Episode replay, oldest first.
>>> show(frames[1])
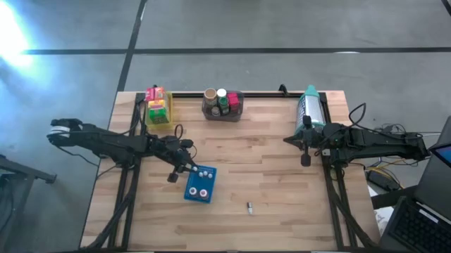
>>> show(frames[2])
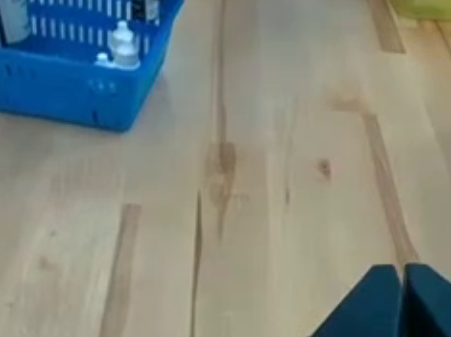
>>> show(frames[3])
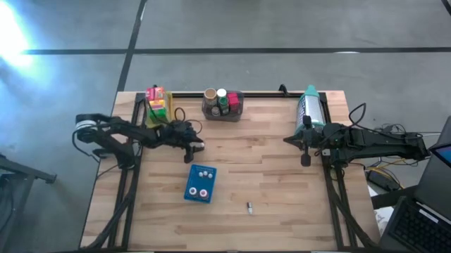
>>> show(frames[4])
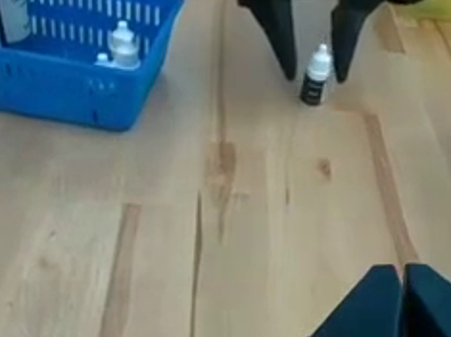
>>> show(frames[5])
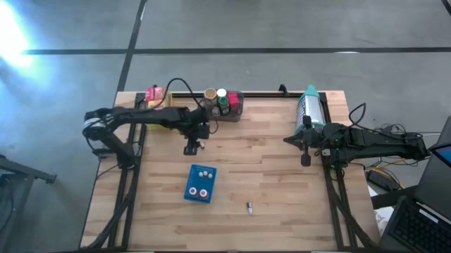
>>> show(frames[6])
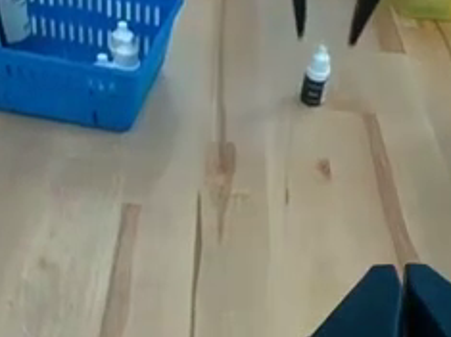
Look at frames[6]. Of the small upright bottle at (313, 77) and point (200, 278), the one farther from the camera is the small upright bottle at (313, 77).
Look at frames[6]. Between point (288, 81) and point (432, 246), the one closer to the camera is point (432, 246).
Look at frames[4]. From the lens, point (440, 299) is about 8.5 centimeters away.
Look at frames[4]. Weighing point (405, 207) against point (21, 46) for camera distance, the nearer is point (405, 207).
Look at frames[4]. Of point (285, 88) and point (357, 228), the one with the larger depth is point (285, 88).
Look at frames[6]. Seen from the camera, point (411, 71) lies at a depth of 53.2 centimeters.
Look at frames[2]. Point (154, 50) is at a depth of 42.5 centimeters.
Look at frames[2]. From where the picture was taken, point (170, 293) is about 34.5 centimeters away.
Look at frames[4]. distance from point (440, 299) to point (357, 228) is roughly 30.8 centimeters
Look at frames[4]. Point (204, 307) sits 33.9 centimeters from the camera.
